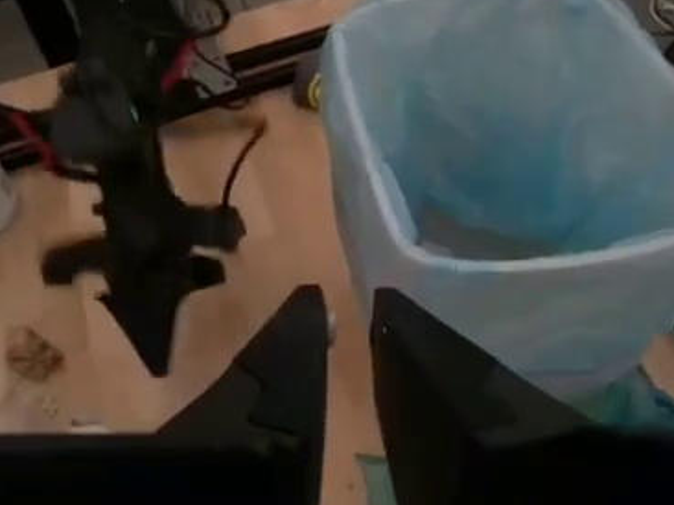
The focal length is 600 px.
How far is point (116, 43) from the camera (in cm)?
46.5
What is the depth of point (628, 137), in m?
0.362
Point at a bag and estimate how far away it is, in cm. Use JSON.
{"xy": [549, 196], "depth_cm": 43.2}
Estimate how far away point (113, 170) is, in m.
0.436
